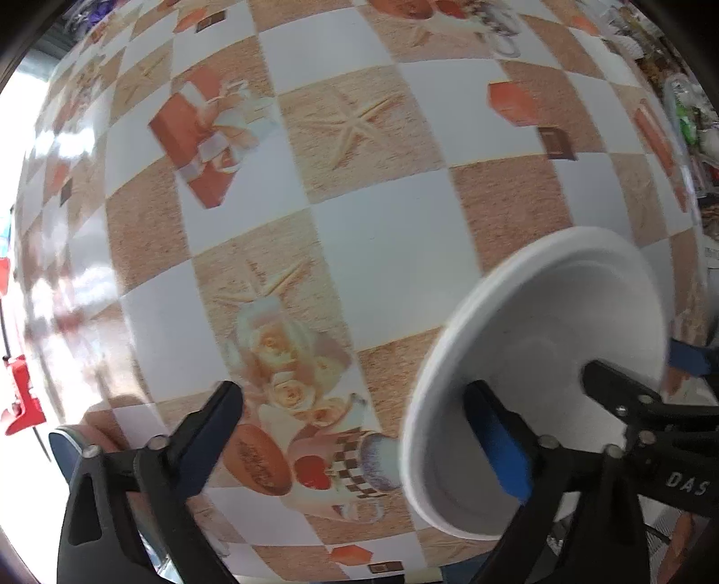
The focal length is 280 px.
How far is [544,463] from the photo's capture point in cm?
5.3

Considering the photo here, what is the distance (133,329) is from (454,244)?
0.19m

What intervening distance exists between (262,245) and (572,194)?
169 mm

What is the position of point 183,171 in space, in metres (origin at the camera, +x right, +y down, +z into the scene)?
(-0.095, -0.074, 0.120)

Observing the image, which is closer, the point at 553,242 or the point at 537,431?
the point at 553,242

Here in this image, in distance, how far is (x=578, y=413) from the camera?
113 mm

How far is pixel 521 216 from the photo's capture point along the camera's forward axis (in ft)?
0.38

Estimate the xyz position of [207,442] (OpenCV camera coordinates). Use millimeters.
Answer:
(-50, 46, 77)

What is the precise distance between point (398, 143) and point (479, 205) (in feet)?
0.16

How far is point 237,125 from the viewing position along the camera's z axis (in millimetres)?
116

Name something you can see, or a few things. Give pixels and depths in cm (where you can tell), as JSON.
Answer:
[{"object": "blue chair", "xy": [68, 449]}, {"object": "red clamp", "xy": [23, 400]}, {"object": "white foam bowl", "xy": [539, 342], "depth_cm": 11.6}, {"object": "checked cloth", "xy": [373, 234], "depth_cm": 12.0}]

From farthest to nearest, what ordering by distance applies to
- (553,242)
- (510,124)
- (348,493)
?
(348,493) → (510,124) → (553,242)

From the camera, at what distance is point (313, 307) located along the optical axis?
0.409ft

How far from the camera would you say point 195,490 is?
0.06 meters

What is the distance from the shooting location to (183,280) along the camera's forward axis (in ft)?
0.41

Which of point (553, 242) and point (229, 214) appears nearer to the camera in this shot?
point (553, 242)

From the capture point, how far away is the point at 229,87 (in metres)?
0.11

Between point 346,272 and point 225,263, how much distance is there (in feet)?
0.20
